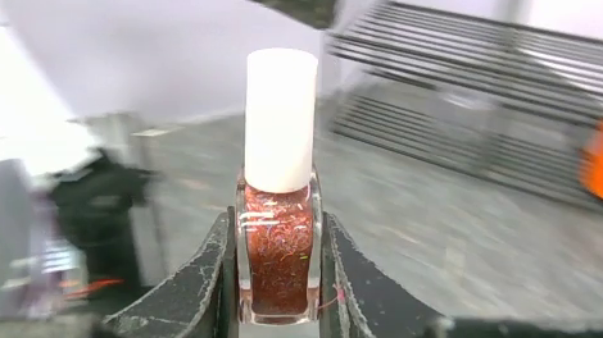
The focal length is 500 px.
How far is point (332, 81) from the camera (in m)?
0.89
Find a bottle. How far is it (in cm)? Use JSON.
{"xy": [280, 214], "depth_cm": 11.3}
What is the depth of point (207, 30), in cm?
76.7
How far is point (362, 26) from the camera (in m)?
0.84
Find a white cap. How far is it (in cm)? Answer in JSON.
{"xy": [280, 114], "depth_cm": 10.7}
